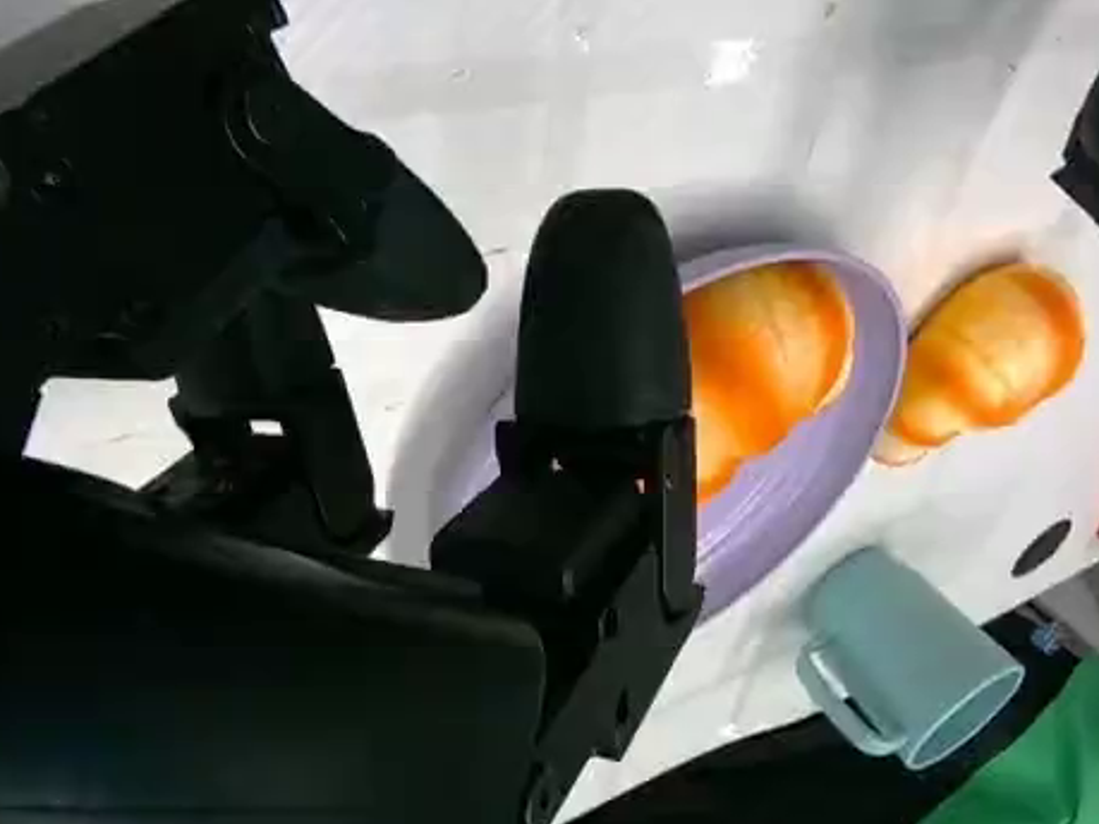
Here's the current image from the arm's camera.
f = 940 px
Before I do anything, I need to know how wide the mug is. I need it in cm.
Around 11.7 cm.
